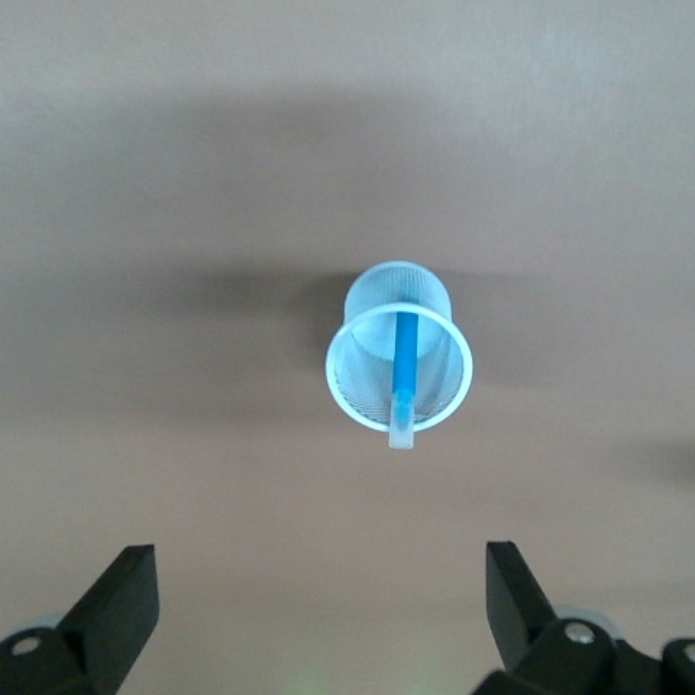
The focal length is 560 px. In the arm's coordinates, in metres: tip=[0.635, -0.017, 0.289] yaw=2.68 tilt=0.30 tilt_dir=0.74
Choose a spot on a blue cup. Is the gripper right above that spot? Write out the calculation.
Blue cup: at (400, 371)
Where the gripper would land: (381, 284)
Error right in the picture ≈ 0.017 m
Error up in the picture ≈ -0.036 m
Picture right, in the arm's axes = (cos(yaw), sin(yaw)) = (cos(2.68), sin(2.68)) = (-0.895, 0.445)
Picture up, in the arm's axes = (-sin(yaw), cos(yaw)) = (-0.445, -0.895)
Move = error right × picture right + error up × picture up = 0.017 × (-0.895, 0.445) + (-0.036) × (-0.445, -0.895) = (0.001, 0.040) m
New position = tip + move = (0.635, -0.017) + (0.001, 0.040) = (0.636, 0.023) m
Distance to move = √(0.001² + 0.040²) = 0.040 m
Lined up (within 0.02 m)? 0.040 ≥ 0.02, so no
